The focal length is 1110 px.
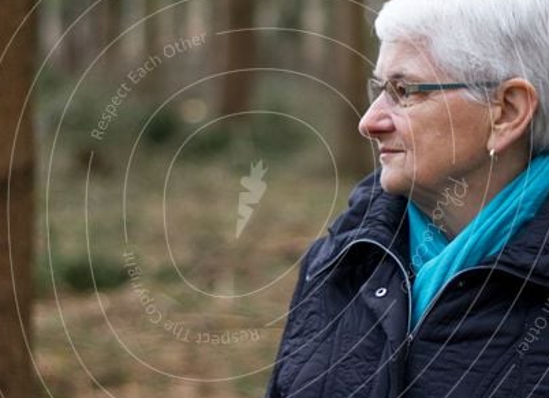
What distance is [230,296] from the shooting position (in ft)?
27.8

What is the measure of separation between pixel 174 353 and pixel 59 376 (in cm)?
104

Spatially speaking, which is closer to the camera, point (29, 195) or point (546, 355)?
point (546, 355)

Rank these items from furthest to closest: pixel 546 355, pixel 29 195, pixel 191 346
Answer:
pixel 191 346 → pixel 29 195 → pixel 546 355

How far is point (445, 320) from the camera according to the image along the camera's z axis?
2.22 m

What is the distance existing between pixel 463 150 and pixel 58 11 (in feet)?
114

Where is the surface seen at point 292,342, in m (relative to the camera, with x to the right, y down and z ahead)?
(0.04, 0.32, 2.46)

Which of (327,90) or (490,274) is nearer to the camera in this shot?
(490,274)

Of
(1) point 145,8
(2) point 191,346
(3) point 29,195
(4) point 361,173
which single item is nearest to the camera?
(3) point 29,195

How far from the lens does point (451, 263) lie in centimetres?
227

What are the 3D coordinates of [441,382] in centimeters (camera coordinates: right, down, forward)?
(33, 36, 219)

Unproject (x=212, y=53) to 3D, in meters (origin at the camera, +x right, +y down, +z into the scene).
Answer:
(-0.99, -2.31, 17.65)

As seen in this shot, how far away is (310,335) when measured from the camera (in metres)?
2.43

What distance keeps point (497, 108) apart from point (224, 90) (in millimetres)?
13639

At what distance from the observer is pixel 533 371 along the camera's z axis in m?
2.12

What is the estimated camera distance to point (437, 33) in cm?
228

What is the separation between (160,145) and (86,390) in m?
8.96

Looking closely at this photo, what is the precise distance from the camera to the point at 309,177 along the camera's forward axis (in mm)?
13295

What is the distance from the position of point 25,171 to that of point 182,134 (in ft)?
39.4

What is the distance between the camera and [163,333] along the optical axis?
24.7 feet

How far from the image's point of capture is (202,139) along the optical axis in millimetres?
14604

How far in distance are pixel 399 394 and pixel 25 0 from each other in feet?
5.44

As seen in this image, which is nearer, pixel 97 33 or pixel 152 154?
pixel 152 154
